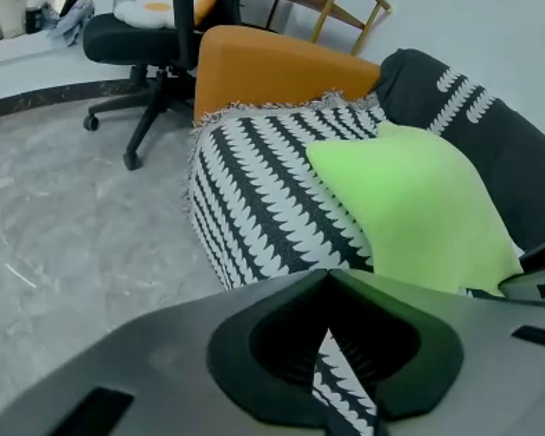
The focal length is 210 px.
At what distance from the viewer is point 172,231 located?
0.635 m

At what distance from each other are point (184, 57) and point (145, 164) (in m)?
0.411

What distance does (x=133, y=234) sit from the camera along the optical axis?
0.602m

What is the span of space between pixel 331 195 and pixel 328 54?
37.4 centimetres

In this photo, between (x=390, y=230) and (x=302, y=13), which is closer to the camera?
(x=390, y=230)

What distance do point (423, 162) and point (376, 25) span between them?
31.40 inches

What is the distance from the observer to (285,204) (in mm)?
301

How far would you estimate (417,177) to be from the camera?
18.3 centimetres

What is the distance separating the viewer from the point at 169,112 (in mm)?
921

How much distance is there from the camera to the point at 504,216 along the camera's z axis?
35.4cm

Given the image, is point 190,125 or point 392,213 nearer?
point 392,213

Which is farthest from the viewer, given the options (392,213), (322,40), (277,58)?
(322,40)

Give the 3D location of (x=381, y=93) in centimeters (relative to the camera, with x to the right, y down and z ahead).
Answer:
(34.0, -39.6, 52.8)

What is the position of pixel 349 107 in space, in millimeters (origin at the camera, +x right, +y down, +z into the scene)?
(210, -311, 506)

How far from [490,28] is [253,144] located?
2.510 ft

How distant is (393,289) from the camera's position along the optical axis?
8.1cm

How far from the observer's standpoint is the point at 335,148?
0.779 feet

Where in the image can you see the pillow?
(429,204)
